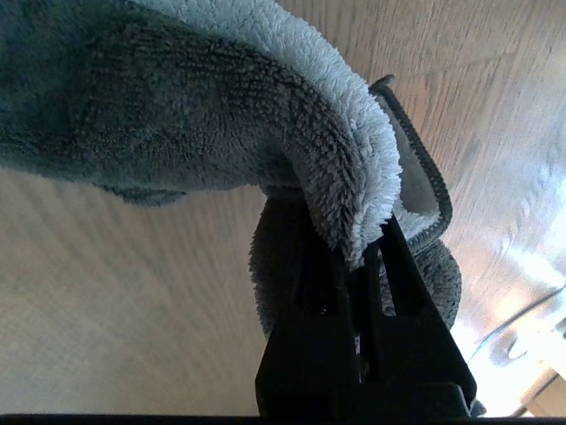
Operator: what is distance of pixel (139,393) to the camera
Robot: 28 centimeters
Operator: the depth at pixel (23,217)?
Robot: 17 centimeters
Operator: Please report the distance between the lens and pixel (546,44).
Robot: 27 centimeters
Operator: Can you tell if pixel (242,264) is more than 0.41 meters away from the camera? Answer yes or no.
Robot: No
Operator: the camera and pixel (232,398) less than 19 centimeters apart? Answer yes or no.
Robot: No
